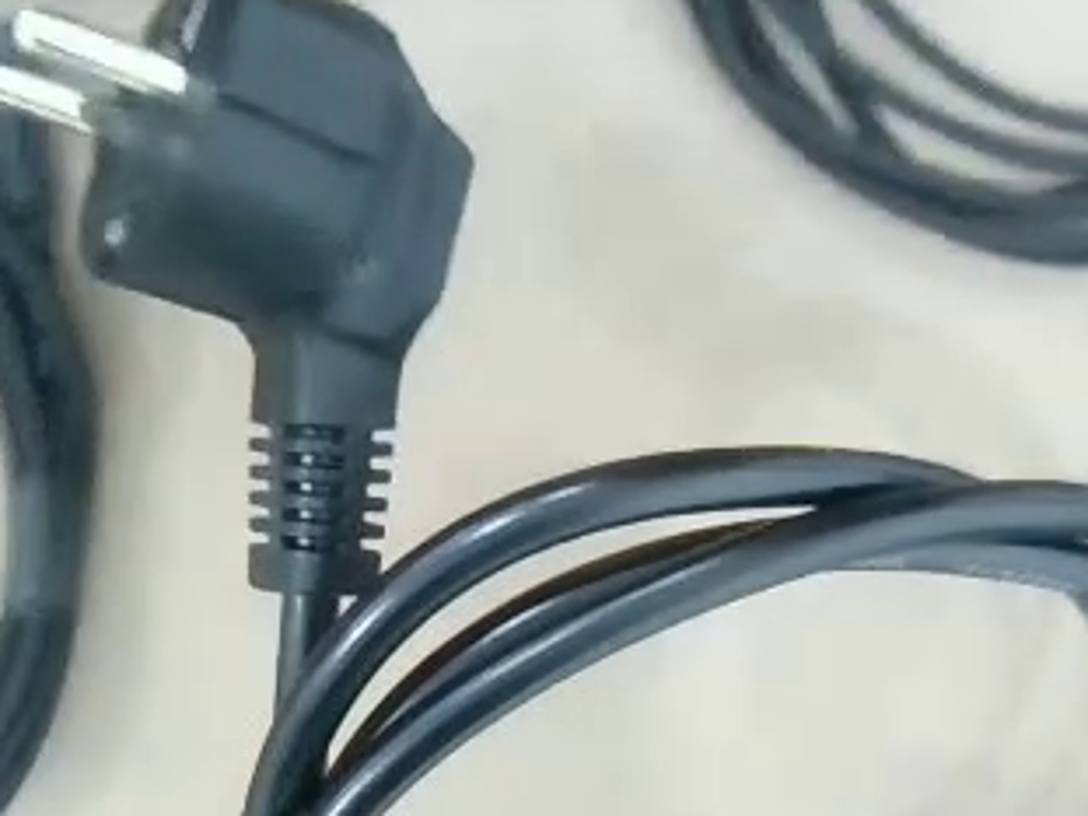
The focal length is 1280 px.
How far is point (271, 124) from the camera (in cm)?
10.9
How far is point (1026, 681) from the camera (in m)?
0.243
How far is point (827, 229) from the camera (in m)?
0.204
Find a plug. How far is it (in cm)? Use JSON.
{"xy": [281, 176], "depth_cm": 11.1}
